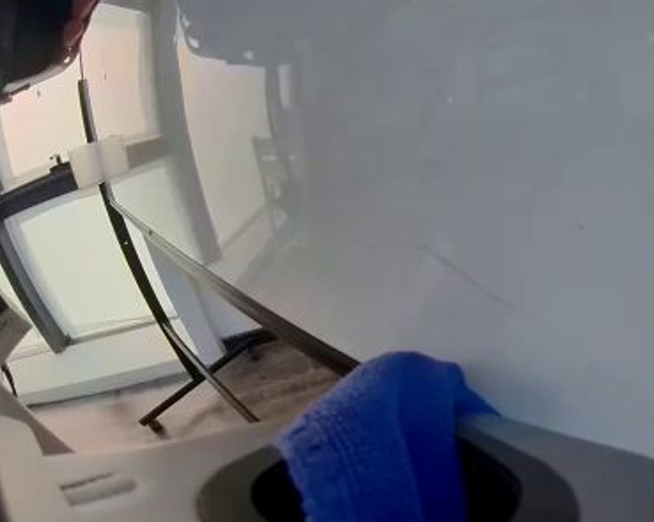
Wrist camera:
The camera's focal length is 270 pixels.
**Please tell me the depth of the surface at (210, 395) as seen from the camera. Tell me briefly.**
Around 109.7 centimetres.

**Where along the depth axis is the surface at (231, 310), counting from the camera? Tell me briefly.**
Somewhere near 118.0 centimetres.

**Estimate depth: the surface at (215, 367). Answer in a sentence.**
It's 107.9 centimetres away.

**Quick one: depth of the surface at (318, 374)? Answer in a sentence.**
It's 109.3 centimetres away.

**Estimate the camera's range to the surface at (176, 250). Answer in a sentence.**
It's about 31.8 centimetres away.

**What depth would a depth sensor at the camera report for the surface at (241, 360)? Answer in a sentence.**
It's 120.8 centimetres away.

